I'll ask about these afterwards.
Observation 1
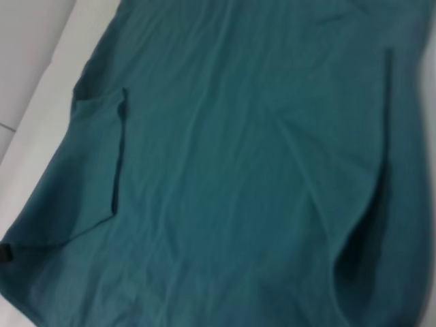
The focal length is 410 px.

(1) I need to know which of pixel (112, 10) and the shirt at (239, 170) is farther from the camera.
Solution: pixel (112, 10)
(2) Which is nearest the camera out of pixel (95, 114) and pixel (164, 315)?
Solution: pixel (164, 315)
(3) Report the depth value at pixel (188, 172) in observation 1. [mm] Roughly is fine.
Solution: 362
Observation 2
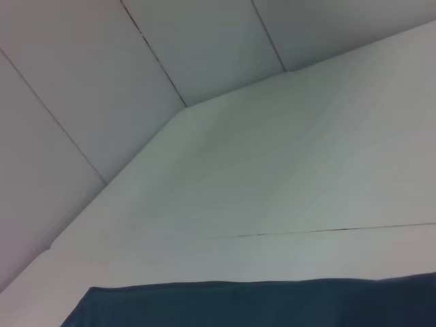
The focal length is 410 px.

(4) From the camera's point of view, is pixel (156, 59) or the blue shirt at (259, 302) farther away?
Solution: pixel (156, 59)
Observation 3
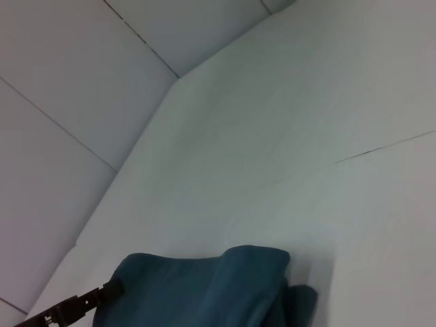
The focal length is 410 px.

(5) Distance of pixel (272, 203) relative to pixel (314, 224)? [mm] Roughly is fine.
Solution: 83
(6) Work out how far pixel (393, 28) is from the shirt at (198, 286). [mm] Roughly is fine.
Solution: 419
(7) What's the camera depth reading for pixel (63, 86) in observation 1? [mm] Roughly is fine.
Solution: 752
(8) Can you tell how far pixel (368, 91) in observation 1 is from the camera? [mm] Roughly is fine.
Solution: 259
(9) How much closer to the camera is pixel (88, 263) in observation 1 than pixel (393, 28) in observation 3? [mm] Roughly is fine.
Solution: 141
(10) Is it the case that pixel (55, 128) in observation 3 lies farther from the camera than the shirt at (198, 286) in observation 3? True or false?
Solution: True
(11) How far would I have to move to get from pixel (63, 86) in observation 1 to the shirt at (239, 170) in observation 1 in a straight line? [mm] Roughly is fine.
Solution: 549
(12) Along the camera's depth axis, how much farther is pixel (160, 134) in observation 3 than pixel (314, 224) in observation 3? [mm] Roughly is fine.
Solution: 589
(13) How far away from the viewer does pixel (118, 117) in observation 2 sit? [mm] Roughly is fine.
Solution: 1125
